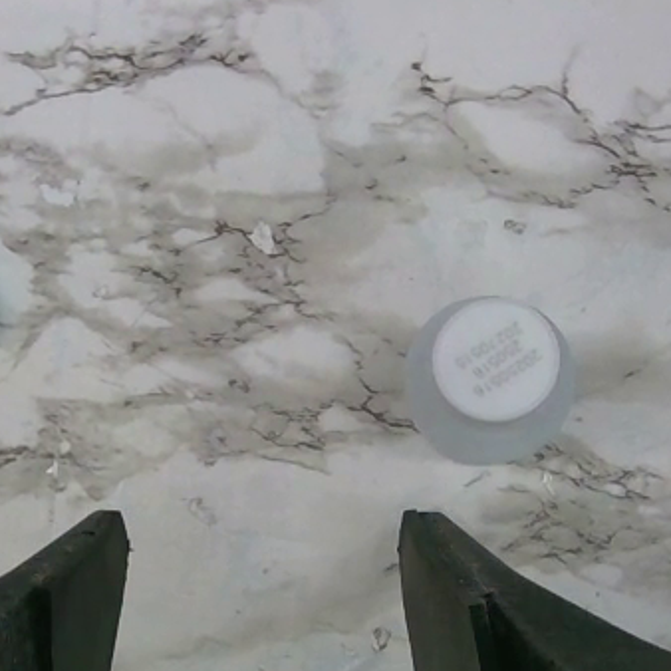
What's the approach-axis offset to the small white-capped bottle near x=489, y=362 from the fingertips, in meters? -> about 0.043 m
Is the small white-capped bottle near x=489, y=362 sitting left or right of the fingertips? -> right
